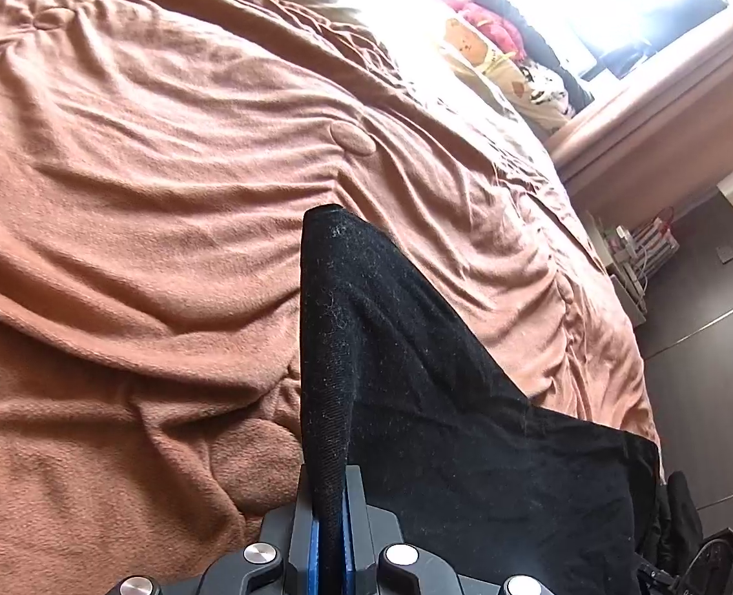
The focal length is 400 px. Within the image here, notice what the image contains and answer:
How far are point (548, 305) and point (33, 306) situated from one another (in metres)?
0.55

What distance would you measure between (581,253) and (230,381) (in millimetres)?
800

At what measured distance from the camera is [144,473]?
0.463 ft

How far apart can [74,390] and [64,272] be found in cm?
6.9

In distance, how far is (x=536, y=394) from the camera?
381 millimetres

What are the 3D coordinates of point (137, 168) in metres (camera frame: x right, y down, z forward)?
(-0.153, -0.097, 0.234)

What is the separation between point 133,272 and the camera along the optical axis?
188mm

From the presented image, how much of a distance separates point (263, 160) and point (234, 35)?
23.6cm

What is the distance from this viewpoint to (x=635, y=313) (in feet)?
4.66

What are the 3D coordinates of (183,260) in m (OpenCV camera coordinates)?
(-0.107, -0.025, 0.218)

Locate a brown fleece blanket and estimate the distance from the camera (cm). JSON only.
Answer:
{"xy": [64, 312], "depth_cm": 15.1}

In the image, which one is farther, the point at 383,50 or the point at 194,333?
the point at 383,50

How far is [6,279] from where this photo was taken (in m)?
0.14

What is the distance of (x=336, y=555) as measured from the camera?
0.283ft

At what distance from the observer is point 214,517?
0.481 feet

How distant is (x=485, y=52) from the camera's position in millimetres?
1261

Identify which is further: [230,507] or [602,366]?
[602,366]

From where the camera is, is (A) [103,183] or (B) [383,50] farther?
(B) [383,50]
